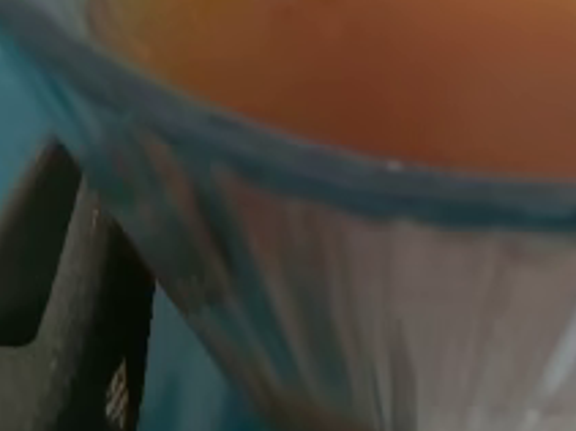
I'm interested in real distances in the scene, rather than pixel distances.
- What's the length of the vector from the point at [58, 197] to the point at [1, 304]?
- 1.3 cm.
- What's the length of the vector from the point at [173, 394] to the point at [178, 418]?
- 0.7 cm.
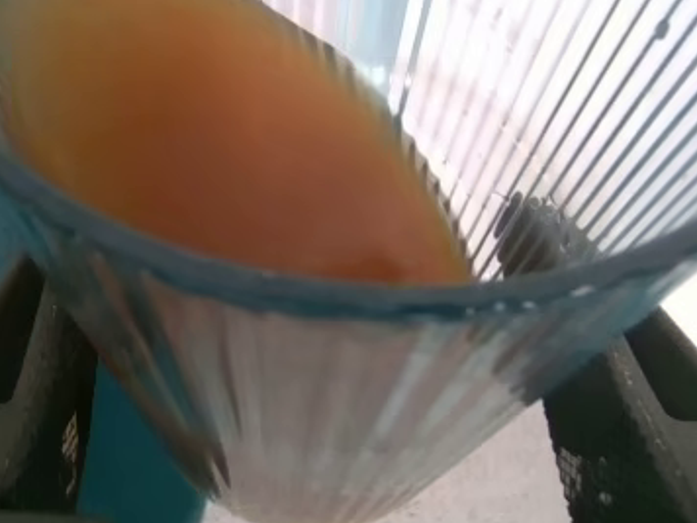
- What's the length of the vector from the point at [116, 443] to the point at [34, 320]?
- 12.3 cm.
- What's the length of the vector from the point at [654, 461] to the point at [466, 522]?
- 36.6 cm.
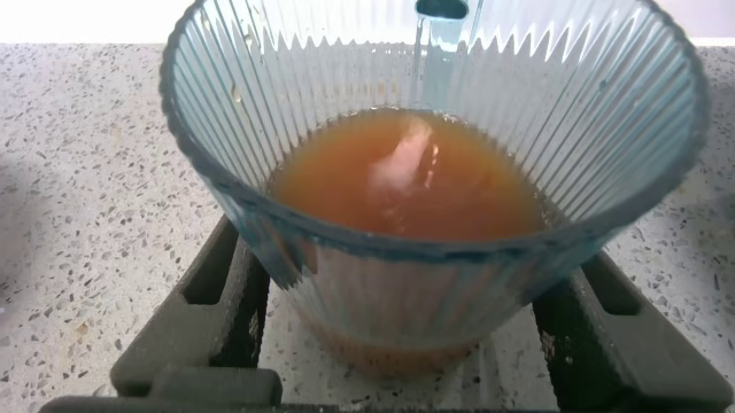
- What's the length of the vector from the cup near [425, 286] to the point at [581, 386]?
- 5.1 cm.
- What's the length of the vector from the point at [562, 373] to the point at [685, 271]?
- 10.7 cm.
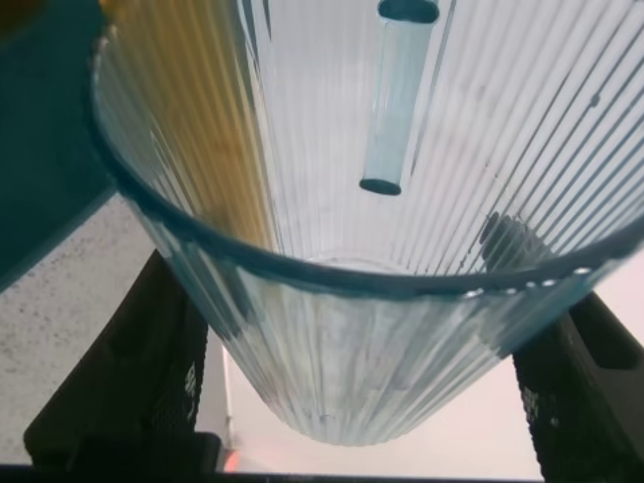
- What's the length of the vector from the point at [605, 173] to the point at [448, 133]?
- 5.0 cm.
- What's the length of the vector from the point at [20, 358] to the point at [129, 361]?
- 24.2 cm.
